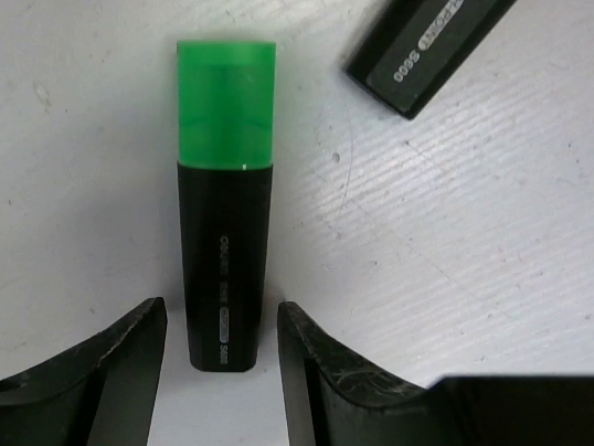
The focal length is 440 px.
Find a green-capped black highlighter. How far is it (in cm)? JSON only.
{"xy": [225, 77], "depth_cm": 11.0}
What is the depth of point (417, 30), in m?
0.11
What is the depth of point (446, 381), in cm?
3.8
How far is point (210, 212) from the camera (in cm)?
12.4
